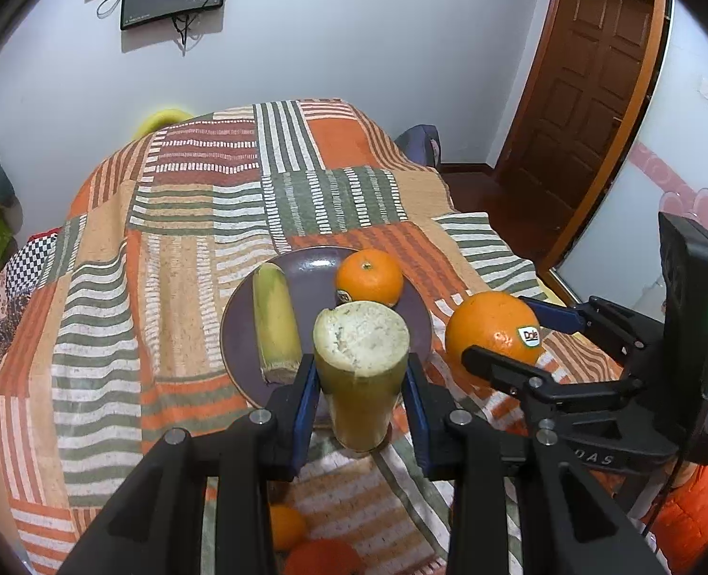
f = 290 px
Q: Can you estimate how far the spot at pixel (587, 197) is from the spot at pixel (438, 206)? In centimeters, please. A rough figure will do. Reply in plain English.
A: Estimated: 90cm.
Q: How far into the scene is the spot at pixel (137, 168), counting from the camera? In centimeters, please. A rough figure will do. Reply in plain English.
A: 33cm or so.
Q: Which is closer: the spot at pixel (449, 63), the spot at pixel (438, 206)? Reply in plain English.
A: The spot at pixel (438, 206) is nearer the lens.
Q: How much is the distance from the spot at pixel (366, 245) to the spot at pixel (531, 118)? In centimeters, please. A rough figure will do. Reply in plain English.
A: Roughly 196cm in a straight line.
